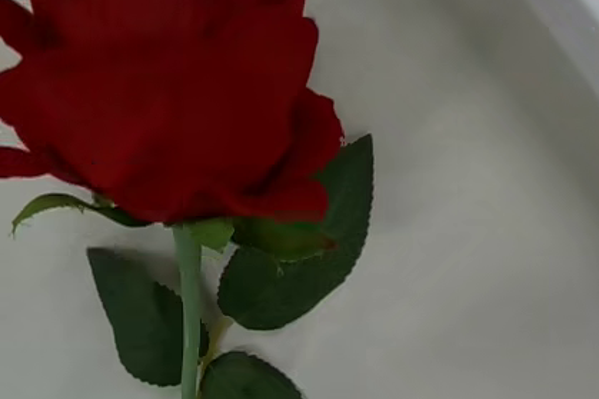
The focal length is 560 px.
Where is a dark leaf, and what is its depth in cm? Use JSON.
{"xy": [146, 323], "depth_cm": 19.0}
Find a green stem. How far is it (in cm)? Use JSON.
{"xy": [185, 253], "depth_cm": 16.5}
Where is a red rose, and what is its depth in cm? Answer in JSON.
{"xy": [150, 79], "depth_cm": 11.5}
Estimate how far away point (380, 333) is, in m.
0.198
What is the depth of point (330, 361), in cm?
20.3
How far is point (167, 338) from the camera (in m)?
0.190
